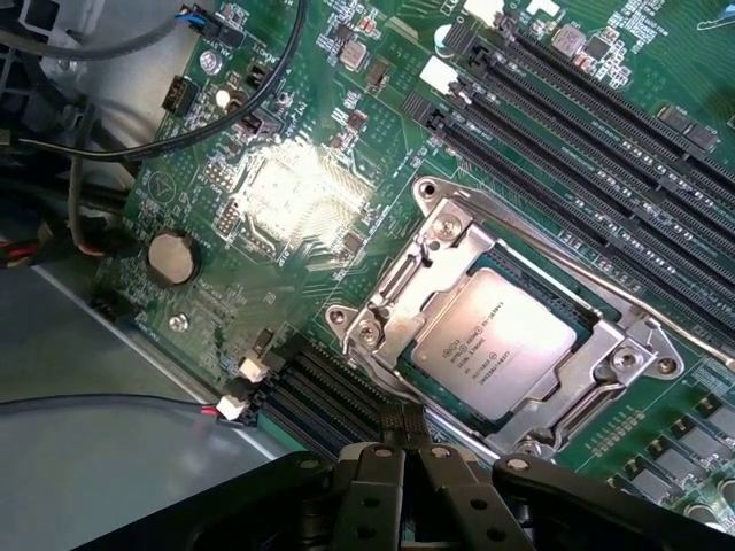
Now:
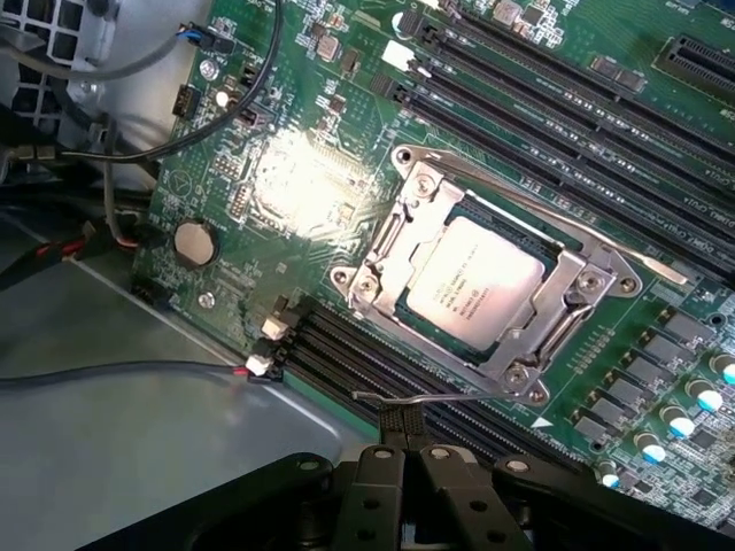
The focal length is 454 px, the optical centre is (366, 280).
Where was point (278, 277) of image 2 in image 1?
[265, 307]
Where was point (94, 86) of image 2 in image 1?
[74, 64]
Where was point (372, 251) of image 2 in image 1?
[378, 294]
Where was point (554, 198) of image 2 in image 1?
[594, 258]
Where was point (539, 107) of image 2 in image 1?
[592, 154]
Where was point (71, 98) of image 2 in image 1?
[45, 73]
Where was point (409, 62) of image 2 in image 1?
[450, 84]
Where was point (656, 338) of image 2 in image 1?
[694, 430]
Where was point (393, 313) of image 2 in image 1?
[394, 367]
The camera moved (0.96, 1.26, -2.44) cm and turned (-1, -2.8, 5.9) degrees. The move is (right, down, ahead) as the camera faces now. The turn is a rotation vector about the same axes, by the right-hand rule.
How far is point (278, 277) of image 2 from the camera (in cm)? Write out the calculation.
In image 1: (265, 307)
Lens distortion: small
Without the rotation = (265, 307) rotated by (1, 2.8, -5.9) degrees = (291, 308)
Parallax in y = 308 - 277 = 31 px
Pixels from centre = 308 - 280 = 28 px
Depth = (focal length × move down - pixels from centre × move ahead) / parallax = (454 × 1.26 - 28 × (-2.44)) / 31 = (572.04 - (-68.32)) / 31 = 640.36 / 31 = 20.7 cm
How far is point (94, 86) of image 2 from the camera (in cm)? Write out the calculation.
In image 1: (74, 64)
Lens distortion: small
Without the rotation = (74, 64) rotated by (1, 2.8, -5.9) degrees = (82, 90)
Parallax in x = 82 - 94 = -12 px
Pixels from centre = 82 - 366 = -284 px
Depth = (focal length × move right - pixels from centre × move ahead) / parallax = (454 × 0.96 - (-284) × (-2.44)) / (-12) = (435.84 - 692.96) / (-12) = -257.12 / (-12) = 21.4 cm
